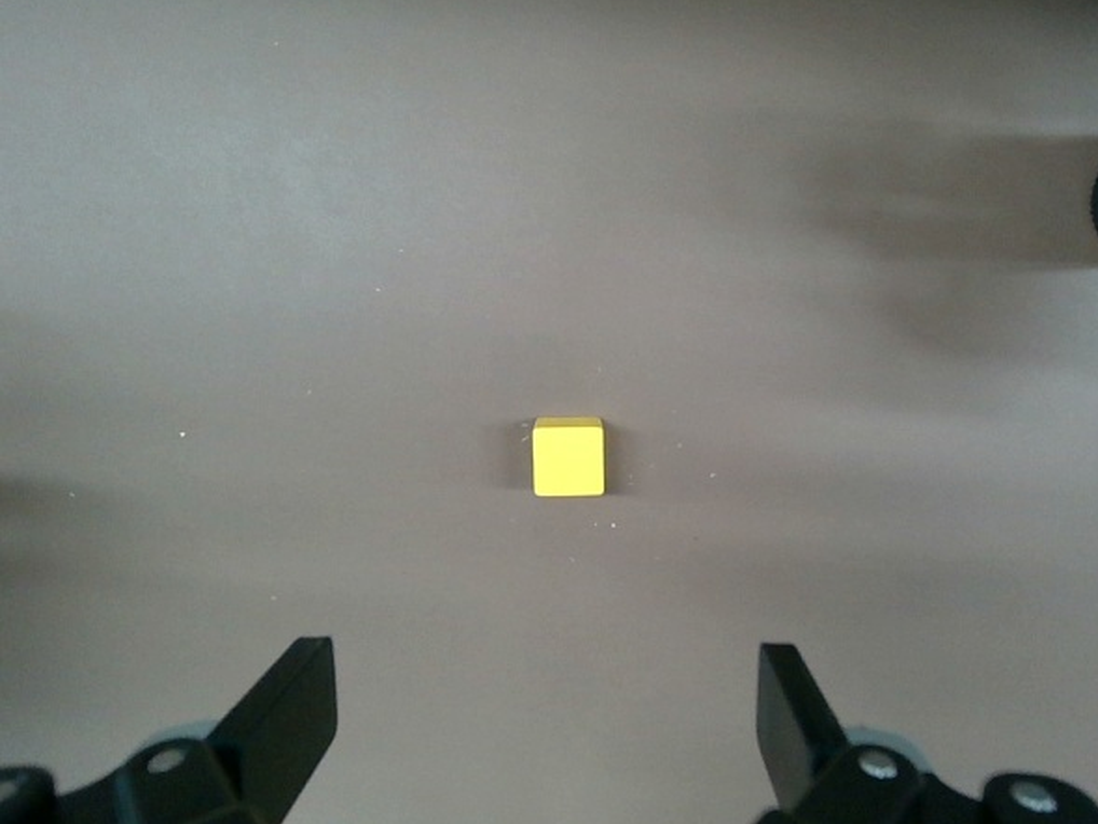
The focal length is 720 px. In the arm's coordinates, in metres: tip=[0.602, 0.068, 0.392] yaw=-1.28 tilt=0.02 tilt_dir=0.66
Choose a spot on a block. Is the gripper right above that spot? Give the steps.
Block: at (569, 457)
Where the gripper would land: (583, 432)
Gap right in the picture: about -0.010 m
Gap up in the picture: about -0.017 m
Picture right, in the arm's axes = (cos(yaw), sin(yaw)) = (cos(-1.28), sin(-1.28)) = (0.287, -0.958)
Picture up, in the arm's axes = (-sin(yaw), cos(yaw)) = (0.958, 0.287)
Move = gap right * picture right + gap up * picture up = -0.010 * (0.287, -0.958) + (-0.017) * (0.958, 0.287) = (-0.019, 0.005) m
Goal = tip + move = (0.602, 0.068) + (-0.019, 0.005) = (0.583, 0.073) m
Distance to move = sqrt((-0.019)^2 + 0.005^2) = 0.01965 m
Lined up (within 0.02 m)? 0.01965 < 0.02, so yes
